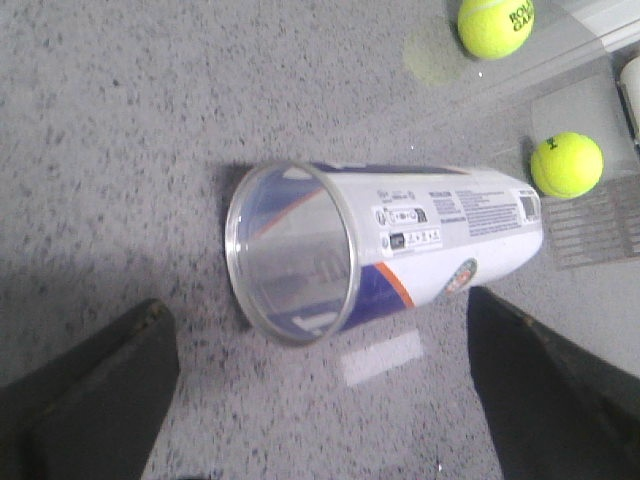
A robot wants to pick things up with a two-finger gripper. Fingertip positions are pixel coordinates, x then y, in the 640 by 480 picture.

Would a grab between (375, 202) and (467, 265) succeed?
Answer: No

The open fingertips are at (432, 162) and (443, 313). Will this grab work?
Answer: Yes

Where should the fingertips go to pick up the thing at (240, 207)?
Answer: [[407, 159], [436, 321]]

